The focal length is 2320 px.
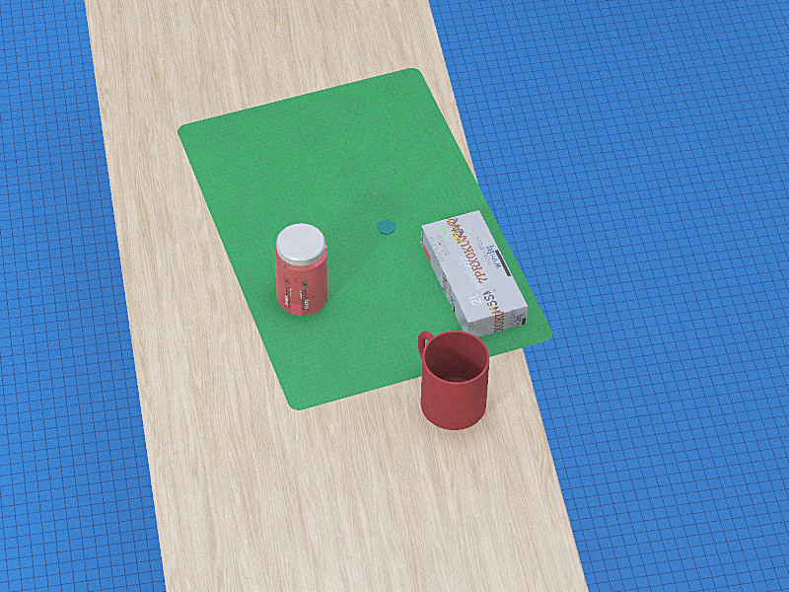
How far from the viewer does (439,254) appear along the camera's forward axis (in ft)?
10.623

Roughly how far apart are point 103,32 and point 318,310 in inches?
25.48

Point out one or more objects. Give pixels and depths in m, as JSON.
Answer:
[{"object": "mug", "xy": [454, 379], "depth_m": 3.147}]

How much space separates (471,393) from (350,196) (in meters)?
0.446

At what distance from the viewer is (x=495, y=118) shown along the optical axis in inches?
170.67

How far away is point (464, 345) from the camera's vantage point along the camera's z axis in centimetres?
309.2

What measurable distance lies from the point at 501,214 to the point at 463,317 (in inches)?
40.33

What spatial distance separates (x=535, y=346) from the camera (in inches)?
157.44

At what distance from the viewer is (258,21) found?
358.0cm

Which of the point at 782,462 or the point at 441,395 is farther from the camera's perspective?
the point at 782,462

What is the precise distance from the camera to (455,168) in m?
3.394

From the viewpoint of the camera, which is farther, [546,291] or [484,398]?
[546,291]

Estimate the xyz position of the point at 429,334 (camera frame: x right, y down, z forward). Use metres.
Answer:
(0.047, 0.052, 3.085)

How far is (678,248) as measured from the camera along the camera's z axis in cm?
414.2

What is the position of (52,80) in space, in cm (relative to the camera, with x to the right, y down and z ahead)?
(-64.6, -40.8, 438.5)

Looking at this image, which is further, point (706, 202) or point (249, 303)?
point (706, 202)

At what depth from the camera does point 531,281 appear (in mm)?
4090

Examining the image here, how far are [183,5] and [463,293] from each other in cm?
73.7
